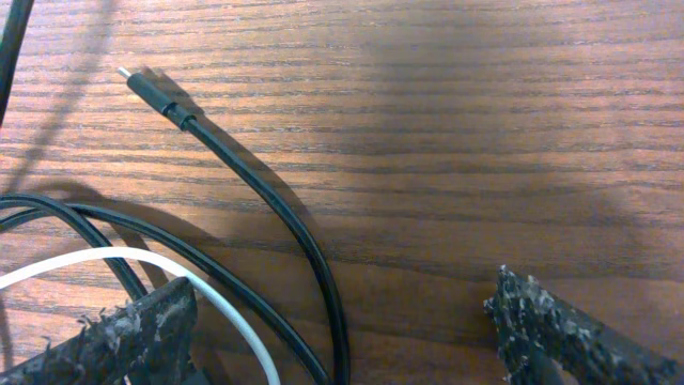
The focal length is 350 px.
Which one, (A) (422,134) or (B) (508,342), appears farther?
(A) (422,134)

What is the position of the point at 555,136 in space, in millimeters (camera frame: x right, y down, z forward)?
(70, -18, 112)

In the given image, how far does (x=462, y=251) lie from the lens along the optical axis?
4.10 inches

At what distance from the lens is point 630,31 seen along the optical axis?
11.9 cm

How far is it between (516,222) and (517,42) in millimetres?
66

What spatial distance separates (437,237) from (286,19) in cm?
10.0

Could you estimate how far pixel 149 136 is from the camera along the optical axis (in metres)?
0.126

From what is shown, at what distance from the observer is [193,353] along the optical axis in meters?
0.086

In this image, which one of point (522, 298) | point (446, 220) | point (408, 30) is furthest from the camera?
point (408, 30)

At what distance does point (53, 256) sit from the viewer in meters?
0.117

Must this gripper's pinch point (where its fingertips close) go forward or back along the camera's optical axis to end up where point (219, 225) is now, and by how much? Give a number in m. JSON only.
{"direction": "forward", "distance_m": 0.019}

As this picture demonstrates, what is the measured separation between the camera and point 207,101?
12.8 centimetres

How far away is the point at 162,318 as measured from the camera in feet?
0.262

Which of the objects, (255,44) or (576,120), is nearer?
(576,120)

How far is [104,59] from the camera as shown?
0.454ft

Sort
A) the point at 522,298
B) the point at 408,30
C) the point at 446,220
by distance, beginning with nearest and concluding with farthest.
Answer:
the point at 522,298, the point at 446,220, the point at 408,30

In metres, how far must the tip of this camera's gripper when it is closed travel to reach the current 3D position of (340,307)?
0.008

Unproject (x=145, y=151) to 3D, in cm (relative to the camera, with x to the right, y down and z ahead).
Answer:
(-7.0, -1.4, 12.5)

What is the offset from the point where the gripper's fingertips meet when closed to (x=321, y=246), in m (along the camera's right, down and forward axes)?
(-0.005, -0.017, 0.014)

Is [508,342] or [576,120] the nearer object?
[508,342]

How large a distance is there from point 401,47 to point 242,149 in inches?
2.69

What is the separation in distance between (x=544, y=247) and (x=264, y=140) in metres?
0.095

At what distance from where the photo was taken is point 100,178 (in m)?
0.123

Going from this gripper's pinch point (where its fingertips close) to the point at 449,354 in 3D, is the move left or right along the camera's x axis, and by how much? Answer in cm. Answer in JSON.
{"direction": "right", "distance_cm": 3.1}

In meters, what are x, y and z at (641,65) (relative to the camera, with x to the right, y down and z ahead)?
(0.102, -0.042, 0.115)

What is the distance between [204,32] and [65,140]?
0.067 meters
